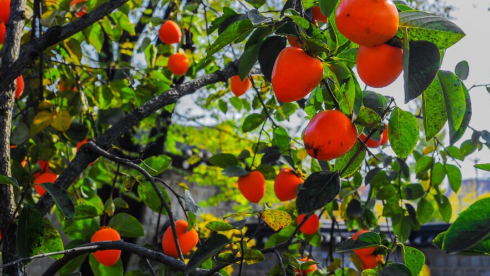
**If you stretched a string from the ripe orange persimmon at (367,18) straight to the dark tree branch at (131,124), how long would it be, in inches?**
29.9

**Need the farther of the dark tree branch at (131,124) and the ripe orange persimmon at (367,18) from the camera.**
dark tree branch

